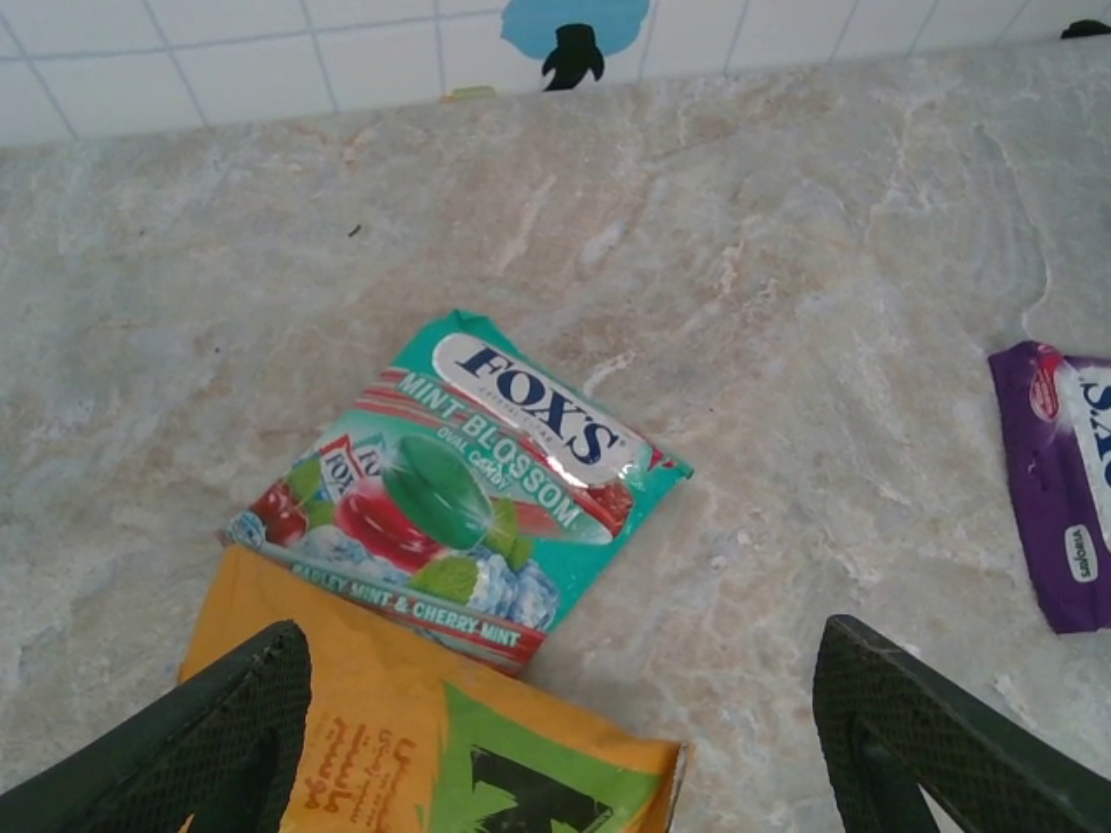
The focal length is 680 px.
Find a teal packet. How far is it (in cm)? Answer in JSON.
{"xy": [464, 502], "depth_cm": 26.3}
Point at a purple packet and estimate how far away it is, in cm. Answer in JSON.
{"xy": [1054, 398], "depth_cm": 30.5}
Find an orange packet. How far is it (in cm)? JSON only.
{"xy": [426, 741], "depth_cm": 19.6}
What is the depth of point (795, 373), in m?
0.33
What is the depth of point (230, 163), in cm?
38.3
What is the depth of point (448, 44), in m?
0.41
